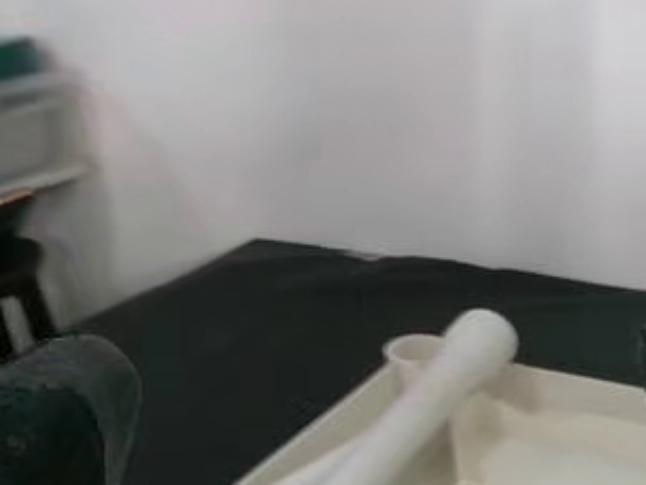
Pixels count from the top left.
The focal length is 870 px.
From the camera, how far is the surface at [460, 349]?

about 25 inches

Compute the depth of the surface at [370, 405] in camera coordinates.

about 24 inches

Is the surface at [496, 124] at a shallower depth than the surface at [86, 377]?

no

